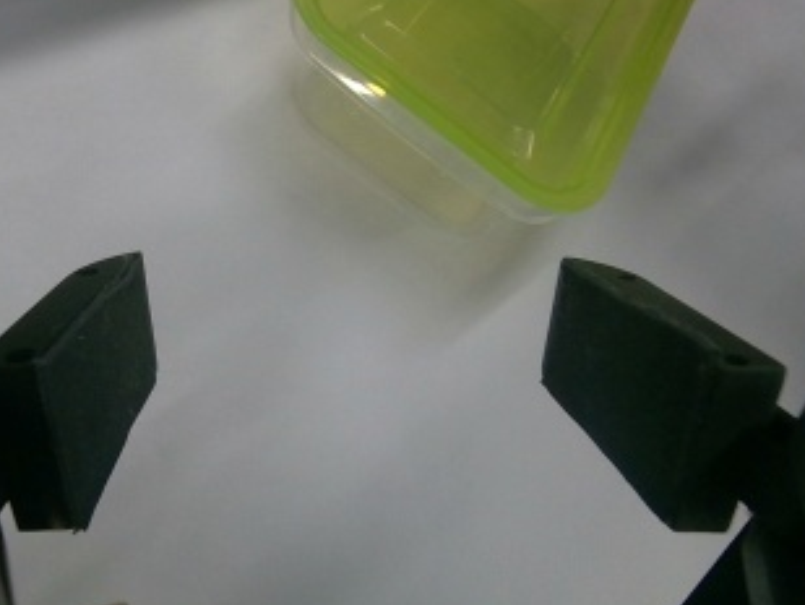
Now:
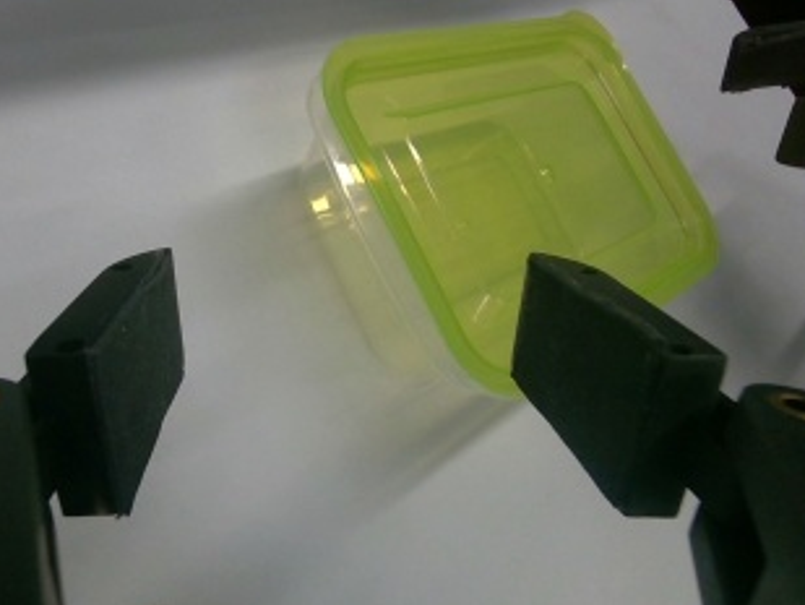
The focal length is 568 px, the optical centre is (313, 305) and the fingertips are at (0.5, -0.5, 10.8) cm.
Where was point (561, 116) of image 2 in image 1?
out of view
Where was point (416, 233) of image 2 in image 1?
[424, 95]
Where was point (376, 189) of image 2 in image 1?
[368, 68]
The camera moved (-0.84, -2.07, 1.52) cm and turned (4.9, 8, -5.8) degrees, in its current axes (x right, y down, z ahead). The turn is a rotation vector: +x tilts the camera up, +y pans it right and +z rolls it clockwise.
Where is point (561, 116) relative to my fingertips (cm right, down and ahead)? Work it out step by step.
Match in image 1: out of view, so can't triangulate
Estimated depth ≈ 22.8 cm
Right of the camera ≈ 10.1 cm
Down from the camera ≈ -7.7 cm
Offset = (right, down, depth) − fingertips = (10.1, -7.7, 22.8) − (0.5, -0.5, 10.8) = (9.6, -7.2, 12.0) cm
Between the fingers? no
